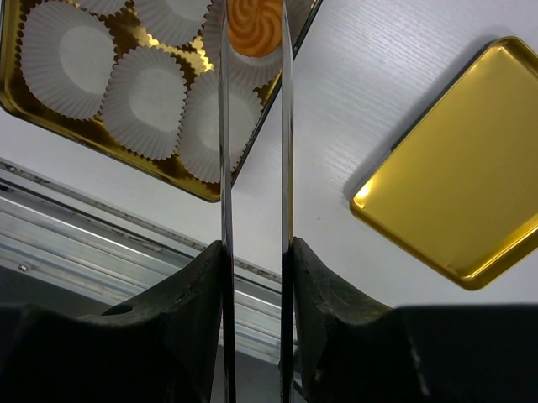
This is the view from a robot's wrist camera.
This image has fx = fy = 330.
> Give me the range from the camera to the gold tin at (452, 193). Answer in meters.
0.295 m
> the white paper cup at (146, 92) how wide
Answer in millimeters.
56 mm
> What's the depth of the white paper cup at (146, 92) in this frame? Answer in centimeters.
23.8 cm
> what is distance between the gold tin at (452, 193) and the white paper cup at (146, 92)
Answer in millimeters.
268 mm
